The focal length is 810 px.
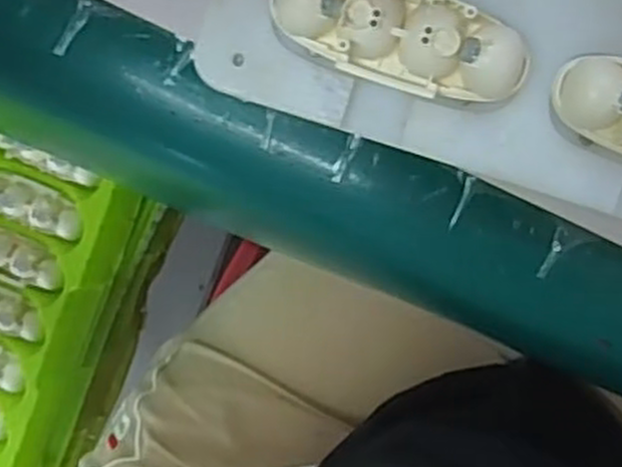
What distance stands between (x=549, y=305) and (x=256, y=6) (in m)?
0.116

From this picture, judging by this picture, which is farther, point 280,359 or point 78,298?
point 78,298

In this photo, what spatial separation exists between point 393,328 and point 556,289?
0.160 meters

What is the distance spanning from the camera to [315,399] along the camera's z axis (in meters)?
0.379

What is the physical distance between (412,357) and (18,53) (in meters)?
0.219

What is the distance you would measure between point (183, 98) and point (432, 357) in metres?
0.200

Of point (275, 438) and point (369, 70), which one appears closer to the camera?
point (369, 70)

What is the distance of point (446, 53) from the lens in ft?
0.618

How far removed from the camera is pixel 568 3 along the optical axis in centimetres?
19.6

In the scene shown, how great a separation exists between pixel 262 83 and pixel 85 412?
1.219 ft

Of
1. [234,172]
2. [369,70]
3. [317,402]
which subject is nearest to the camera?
[369,70]

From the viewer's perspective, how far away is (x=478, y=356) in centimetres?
38.3

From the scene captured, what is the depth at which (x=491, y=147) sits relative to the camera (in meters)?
0.204

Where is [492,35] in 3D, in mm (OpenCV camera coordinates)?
(43, -47, 185)

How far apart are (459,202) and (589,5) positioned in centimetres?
6.4

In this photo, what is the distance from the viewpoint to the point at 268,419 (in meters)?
0.384

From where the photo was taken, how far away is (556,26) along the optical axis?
0.645ft

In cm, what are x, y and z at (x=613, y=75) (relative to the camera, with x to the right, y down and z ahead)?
(7.3, -3.8, 18.5)

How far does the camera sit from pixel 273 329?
0.397 metres

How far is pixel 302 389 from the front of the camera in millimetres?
382

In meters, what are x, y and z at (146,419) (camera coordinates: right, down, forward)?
(-0.078, 0.091, 0.417)

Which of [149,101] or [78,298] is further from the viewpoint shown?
[78,298]

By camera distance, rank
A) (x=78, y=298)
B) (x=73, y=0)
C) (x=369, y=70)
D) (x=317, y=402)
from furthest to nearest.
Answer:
(x=78, y=298) > (x=317, y=402) > (x=73, y=0) > (x=369, y=70)
